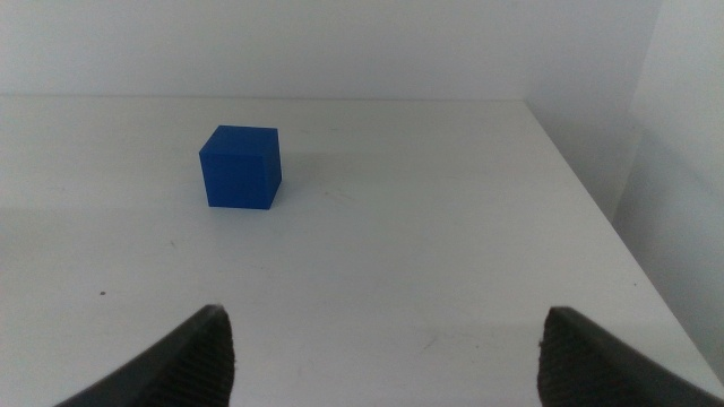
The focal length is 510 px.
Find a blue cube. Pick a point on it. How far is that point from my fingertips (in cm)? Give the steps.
Where the fingertips would meet: pixel (390, 338), depth: about 11.9 cm
Blue cube: pixel (240, 152), depth: about 40.2 cm
Ahead = object depth - fingertip depth = 40.2 - 11.9 = 28.3 cm
Right of the fingertips: about -10.2 cm
Down from the fingertips: about -7.1 cm
Distance = sqrt(ahead^2 + right^2 + down^2) = sqrt(28.3^2 + (-10.2)^2 + (-7.1)^2) = 30.9 cm
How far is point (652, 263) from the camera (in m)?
0.62
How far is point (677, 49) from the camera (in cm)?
55.5
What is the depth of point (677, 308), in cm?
56.6
